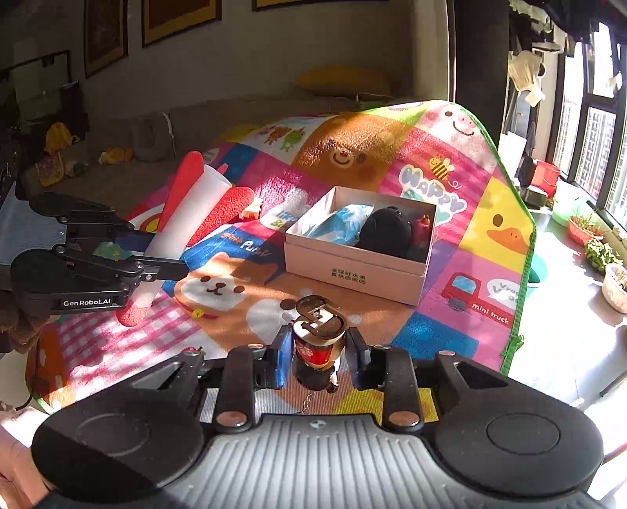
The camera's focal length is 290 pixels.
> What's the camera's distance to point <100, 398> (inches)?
I'd estimate 2.0 in.
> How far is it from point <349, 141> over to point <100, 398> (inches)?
Best guess: 24.0 in.
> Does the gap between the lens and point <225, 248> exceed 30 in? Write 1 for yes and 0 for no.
0
